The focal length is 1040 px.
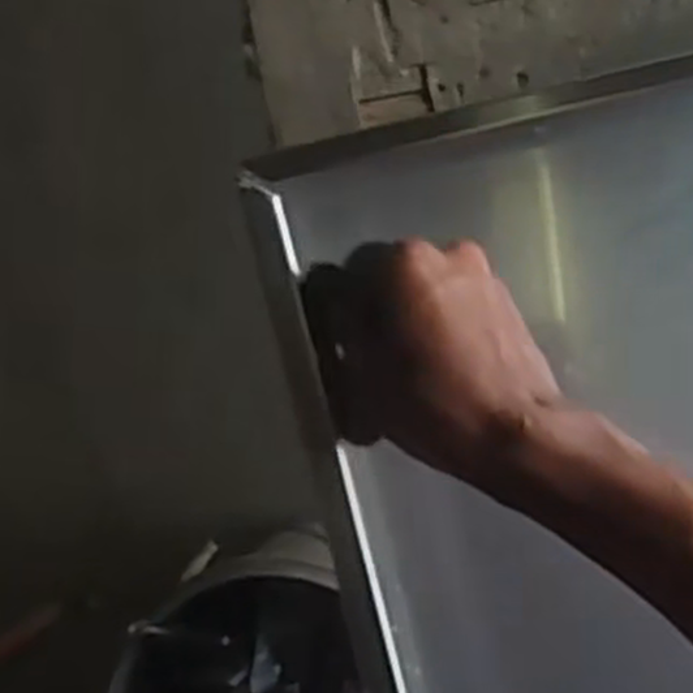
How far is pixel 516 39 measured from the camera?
0.521 metres

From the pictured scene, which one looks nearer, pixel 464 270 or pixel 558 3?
pixel 464 270

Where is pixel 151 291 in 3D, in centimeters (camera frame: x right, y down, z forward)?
(-25.4, -7.4, 146.1)

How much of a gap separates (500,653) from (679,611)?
188mm

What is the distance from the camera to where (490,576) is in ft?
1.733

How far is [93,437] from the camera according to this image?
1.459 meters

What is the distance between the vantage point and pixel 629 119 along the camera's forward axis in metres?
0.514

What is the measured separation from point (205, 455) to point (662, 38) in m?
1.058

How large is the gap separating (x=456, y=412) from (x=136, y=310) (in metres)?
1.119

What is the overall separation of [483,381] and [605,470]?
6.0 cm

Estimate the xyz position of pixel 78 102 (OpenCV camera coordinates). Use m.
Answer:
(-0.343, -0.322, 1.445)

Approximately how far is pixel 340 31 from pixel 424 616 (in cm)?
30.1

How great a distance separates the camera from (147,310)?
4.787ft

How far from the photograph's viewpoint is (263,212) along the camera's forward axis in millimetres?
494

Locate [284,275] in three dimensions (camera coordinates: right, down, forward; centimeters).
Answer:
(-2.7, -3.3, 49.6)

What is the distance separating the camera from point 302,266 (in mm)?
495

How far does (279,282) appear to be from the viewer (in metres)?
0.496

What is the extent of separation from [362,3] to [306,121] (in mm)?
66

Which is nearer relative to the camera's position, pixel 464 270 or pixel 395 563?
pixel 464 270

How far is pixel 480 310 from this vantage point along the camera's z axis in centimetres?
39.8
